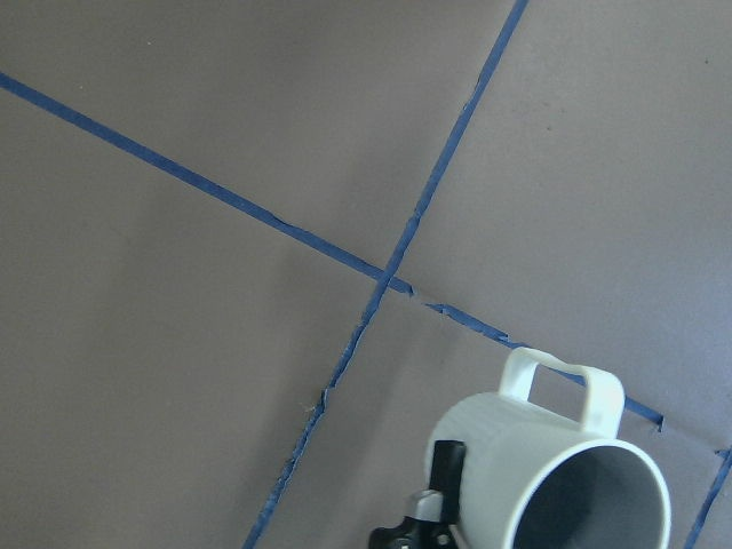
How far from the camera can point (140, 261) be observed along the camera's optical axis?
418mm

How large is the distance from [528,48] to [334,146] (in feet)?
0.642

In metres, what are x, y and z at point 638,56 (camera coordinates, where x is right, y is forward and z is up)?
(0.250, 0.487, 0.203)

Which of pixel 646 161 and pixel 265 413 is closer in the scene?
pixel 265 413

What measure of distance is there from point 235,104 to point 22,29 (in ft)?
0.537

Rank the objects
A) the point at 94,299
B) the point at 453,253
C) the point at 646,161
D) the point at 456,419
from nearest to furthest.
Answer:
the point at 456,419 < the point at 94,299 < the point at 453,253 < the point at 646,161

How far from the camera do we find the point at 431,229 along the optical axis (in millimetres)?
460

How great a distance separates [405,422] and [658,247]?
0.946ft

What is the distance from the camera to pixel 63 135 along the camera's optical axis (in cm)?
40.5

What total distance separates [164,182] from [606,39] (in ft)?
1.336

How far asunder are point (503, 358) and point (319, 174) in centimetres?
22.9

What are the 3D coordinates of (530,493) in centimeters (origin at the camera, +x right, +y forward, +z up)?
(6.1, 19.8, -8.0)

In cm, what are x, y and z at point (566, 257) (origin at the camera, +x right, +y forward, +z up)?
(18.2, 48.4, 1.8)

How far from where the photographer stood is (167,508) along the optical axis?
42.9 centimetres

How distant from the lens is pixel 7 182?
399mm

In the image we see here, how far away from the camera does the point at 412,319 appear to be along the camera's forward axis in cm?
46.0

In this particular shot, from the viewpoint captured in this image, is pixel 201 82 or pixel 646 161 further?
pixel 646 161

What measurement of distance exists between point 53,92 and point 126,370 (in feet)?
0.722

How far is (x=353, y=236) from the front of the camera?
17.63 inches

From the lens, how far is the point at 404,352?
1.507 feet

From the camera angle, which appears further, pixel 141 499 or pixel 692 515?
pixel 692 515

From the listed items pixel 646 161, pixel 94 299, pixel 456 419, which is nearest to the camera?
pixel 456 419

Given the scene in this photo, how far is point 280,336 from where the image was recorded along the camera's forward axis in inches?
17.32
